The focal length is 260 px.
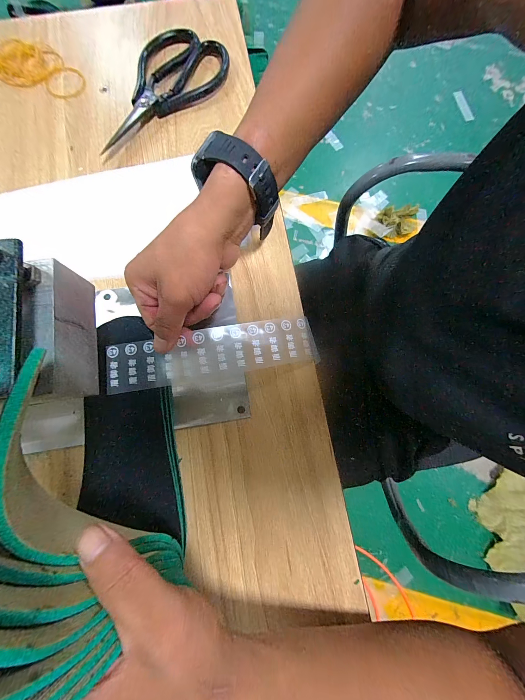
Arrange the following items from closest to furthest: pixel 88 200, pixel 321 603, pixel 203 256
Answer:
pixel 203 256 → pixel 321 603 → pixel 88 200

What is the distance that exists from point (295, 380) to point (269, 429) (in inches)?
1.99

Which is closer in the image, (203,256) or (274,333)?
(203,256)

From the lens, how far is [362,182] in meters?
0.41

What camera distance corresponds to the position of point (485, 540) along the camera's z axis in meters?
0.94

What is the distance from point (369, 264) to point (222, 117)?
305mm

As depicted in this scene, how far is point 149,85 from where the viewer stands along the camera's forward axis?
295mm

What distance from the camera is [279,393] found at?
24.2 centimetres

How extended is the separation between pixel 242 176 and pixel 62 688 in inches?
10.25

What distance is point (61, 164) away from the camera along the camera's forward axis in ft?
0.94

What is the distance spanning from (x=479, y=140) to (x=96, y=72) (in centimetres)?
167.3

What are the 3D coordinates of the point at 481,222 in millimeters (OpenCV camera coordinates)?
(218, -127, 260)

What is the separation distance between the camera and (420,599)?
3.023 ft

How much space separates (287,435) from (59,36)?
0.53 metres

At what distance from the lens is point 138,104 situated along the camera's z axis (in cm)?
28.9

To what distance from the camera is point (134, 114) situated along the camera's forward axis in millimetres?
288

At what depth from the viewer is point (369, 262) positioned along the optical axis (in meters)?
0.46

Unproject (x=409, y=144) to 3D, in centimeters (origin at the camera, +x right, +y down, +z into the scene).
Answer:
(69.3, -96.5, 122.7)

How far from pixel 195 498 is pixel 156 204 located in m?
0.31

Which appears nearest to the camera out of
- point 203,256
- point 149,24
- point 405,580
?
point 203,256

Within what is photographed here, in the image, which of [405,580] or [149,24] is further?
[405,580]

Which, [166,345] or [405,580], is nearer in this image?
[166,345]

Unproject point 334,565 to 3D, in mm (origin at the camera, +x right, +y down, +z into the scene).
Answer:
(60, 179, 216)
